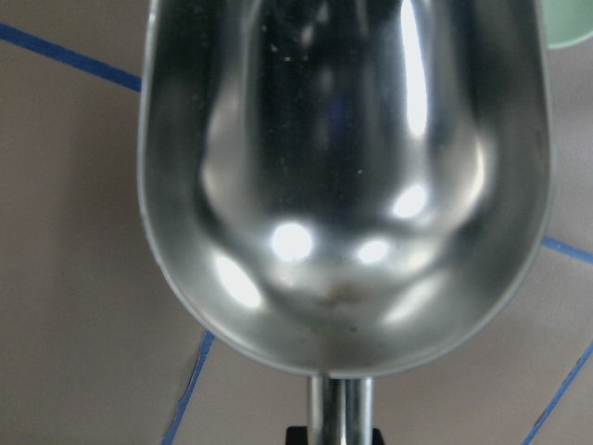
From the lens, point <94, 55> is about 28cm away.
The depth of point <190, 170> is 14cm.
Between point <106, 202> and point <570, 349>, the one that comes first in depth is point <106, 202>.
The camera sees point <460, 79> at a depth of 14cm.
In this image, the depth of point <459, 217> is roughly 13cm.
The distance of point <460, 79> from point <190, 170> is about 9cm.
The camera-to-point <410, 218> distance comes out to 13cm.
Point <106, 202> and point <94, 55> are 10cm apart.
